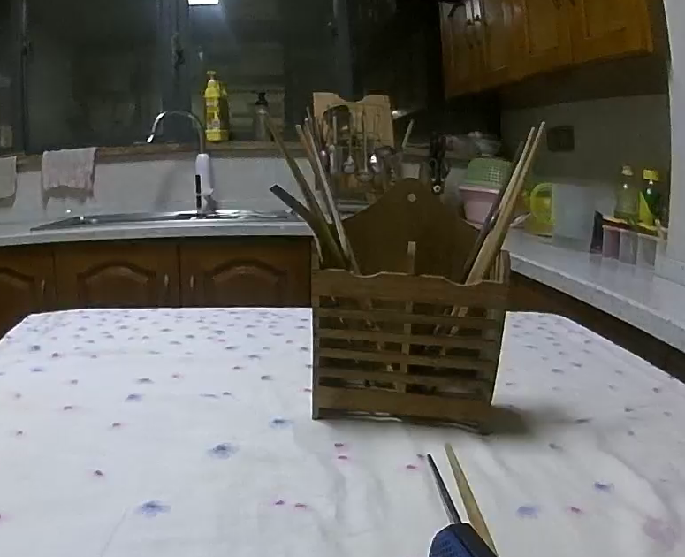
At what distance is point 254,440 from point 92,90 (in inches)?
78.71

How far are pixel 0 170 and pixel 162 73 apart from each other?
72.0 centimetres

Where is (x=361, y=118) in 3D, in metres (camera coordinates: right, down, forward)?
(0.084, -0.538, 1.792)

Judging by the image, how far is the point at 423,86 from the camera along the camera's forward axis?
6.998 ft

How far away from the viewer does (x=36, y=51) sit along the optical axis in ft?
6.084

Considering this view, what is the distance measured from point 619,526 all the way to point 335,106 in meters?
1.660

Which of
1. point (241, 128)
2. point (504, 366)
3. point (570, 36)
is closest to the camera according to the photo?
point (504, 366)

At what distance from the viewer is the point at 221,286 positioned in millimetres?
1424

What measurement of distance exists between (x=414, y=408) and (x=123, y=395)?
237 millimetres

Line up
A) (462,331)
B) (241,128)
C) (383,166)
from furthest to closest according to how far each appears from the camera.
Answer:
(241,128)
(383,166)
(462,331)

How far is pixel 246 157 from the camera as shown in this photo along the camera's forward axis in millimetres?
1889

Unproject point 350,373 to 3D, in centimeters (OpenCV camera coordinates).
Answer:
(0.6, 7.0, 40.2)

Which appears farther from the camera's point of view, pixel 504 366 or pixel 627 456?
pixel 504 366

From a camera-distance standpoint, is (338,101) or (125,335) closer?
(125,335)

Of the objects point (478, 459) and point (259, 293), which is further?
point (259, 293)

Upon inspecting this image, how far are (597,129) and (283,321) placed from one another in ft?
4.519

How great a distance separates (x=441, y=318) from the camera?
1.276 ft

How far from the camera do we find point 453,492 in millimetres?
313

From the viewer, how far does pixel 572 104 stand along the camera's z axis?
1.681 m

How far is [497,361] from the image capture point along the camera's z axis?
394mm

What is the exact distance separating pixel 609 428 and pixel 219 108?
1716 millimetres

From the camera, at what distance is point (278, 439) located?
0.366 meters

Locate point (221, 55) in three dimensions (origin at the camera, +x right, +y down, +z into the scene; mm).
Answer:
(-423, -890, 1992)
